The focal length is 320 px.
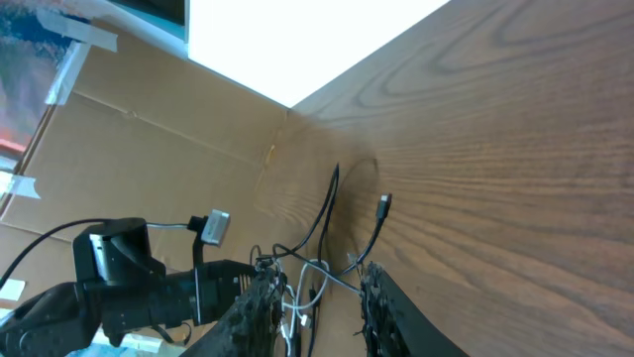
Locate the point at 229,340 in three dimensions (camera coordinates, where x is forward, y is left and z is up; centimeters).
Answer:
(6.1, 1.6, -3.1)

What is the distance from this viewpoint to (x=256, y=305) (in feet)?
0.249

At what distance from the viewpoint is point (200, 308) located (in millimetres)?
348

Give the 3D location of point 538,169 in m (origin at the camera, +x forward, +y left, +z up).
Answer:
(0.232, -0.163, 0.005)

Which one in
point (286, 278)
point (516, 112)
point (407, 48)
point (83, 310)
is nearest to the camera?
point (516, 112)

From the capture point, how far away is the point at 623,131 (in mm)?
193

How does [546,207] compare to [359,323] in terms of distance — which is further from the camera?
[359,323]

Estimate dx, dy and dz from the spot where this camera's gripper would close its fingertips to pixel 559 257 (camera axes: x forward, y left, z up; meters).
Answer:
(0.103, -0.153, -0.015)

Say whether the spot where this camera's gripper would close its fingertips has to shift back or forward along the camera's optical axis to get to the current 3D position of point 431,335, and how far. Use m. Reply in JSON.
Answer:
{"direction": "back", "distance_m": 0.034}

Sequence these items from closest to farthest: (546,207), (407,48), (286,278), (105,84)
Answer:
(546,207) → (407,48) → (286,278) → (105,84)

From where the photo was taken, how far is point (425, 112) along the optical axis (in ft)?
1.253

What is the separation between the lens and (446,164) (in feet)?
1.043

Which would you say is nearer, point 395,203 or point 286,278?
point 395,203

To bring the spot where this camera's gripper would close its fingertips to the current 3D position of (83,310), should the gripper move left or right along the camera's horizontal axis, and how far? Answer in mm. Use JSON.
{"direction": "left", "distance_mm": 237}

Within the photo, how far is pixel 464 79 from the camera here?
1.123 feet

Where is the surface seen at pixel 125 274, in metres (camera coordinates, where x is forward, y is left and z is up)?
(0.340, 0.201, -0.104)

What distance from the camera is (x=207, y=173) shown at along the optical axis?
0.991 meters

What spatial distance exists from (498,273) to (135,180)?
94.7 cm

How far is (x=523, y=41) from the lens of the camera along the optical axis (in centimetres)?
28.9

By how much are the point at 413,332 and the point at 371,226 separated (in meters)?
0.335

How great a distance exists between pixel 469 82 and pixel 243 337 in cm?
34.6

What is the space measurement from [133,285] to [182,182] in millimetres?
657

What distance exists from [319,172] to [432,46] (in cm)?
29.2

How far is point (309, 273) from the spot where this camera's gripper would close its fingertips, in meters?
0.412

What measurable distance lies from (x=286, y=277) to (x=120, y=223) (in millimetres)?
288

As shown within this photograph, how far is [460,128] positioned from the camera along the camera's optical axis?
320mm

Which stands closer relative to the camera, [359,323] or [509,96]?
[509,96]
